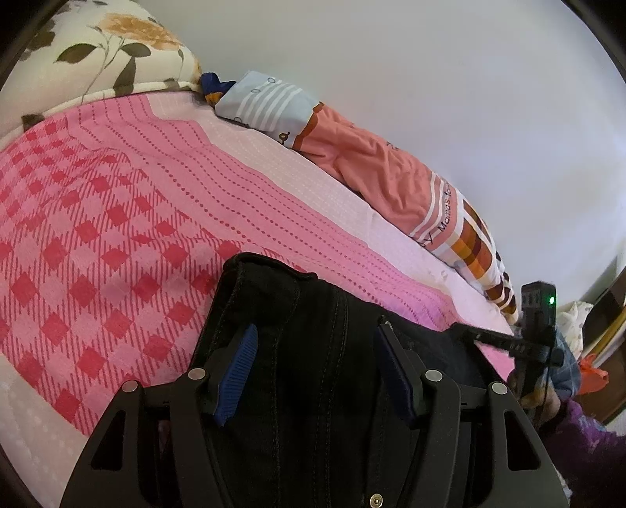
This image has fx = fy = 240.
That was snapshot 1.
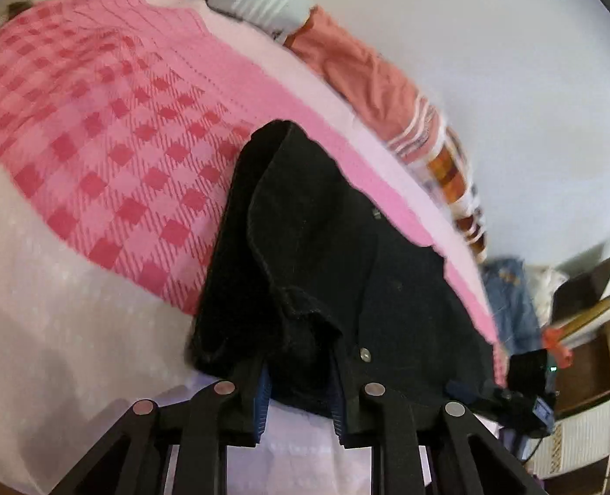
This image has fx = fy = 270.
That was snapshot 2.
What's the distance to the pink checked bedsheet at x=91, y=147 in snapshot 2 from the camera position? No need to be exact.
around 10cm

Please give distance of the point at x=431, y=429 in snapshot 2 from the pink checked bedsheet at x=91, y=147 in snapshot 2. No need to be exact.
around 18cm

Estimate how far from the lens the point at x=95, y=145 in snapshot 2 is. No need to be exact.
around 10cm

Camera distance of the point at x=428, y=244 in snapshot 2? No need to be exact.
around 42cm

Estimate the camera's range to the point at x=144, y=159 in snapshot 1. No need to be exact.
around 15cm

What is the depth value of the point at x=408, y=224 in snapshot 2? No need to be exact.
around 38cm

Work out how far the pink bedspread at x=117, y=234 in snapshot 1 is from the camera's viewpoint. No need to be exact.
around 11cm

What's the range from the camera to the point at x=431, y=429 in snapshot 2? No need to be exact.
around 6cm

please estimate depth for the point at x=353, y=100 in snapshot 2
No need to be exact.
around 42cm

